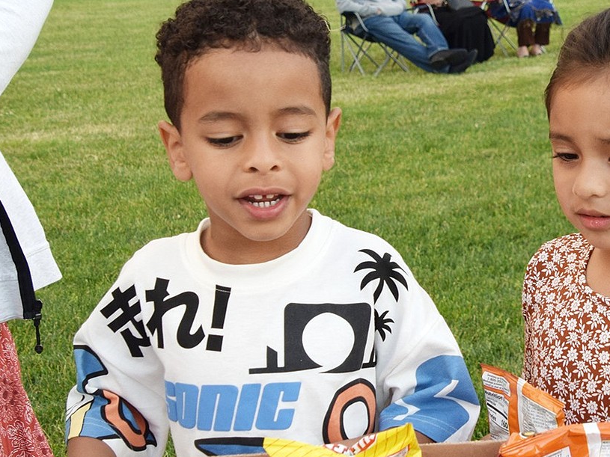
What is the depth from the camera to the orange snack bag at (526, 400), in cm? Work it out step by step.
Edges: (485, 405), (562, 405)
Real size parallel to the image plane ≈ 11.8 cm
Size in the image = 562 − 485 = 77 px
Focal length ≈ 1000 px
Depth = focal length × real size ÷ size in the image = 1000 × 11.8 ÷ 77 = 153.2 cm
